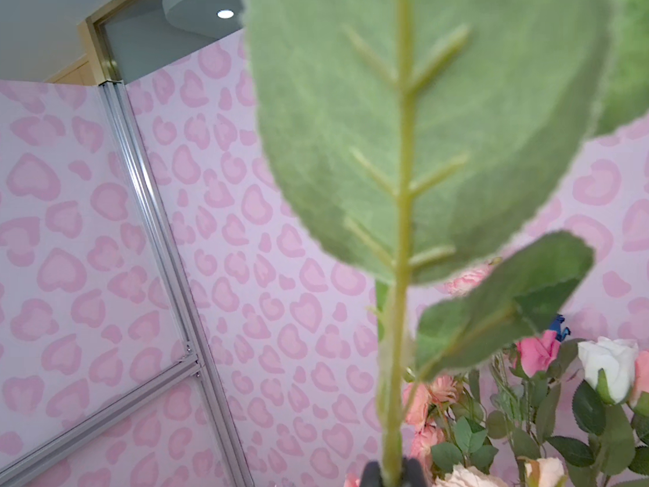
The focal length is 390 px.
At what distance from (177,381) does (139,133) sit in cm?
48.5

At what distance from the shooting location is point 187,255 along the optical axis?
0.899 meters

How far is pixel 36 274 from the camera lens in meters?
0.732

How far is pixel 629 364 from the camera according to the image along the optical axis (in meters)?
0.317

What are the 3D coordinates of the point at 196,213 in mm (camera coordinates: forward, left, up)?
(858, 252, 55)

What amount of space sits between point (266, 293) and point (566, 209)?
56.5cm

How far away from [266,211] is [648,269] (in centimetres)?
62.9

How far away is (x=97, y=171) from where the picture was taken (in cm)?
83.3

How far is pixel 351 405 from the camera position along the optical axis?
2.517ft

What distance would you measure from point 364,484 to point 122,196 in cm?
89.1

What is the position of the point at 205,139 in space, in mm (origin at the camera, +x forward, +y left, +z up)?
(804, 217, 183)

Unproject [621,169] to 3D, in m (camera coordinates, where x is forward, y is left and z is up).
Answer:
(0.459, -0.390, 0.091)

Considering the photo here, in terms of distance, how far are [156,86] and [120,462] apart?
0.670m

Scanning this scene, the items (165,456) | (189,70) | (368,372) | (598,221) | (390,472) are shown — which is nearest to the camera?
(390,472)

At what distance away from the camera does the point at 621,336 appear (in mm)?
493

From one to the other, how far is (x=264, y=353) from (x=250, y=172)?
1.156 feet

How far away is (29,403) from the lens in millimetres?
697

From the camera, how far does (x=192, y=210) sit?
862 mm

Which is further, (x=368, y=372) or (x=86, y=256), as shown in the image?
(x=86, y=256)

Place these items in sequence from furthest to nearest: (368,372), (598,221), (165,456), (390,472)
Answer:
(165,456) → (368,372) → (598,221) → (390,472)

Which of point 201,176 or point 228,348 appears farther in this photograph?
point 228,348

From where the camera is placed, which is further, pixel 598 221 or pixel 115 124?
pixel 115 124

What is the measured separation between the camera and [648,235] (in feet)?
1.492
